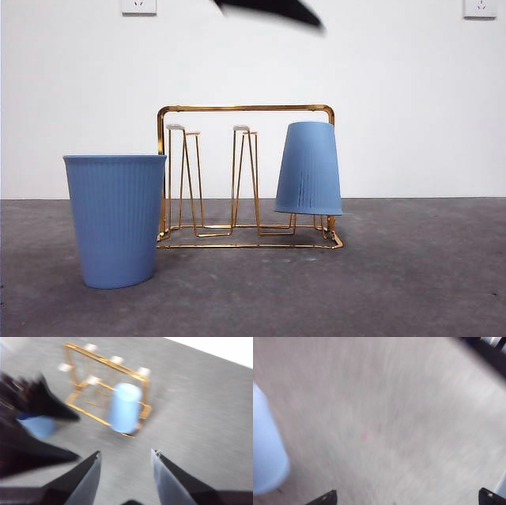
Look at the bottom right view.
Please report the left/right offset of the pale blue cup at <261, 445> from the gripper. Left by 15cm.
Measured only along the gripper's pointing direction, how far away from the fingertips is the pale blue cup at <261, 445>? About 11cm.
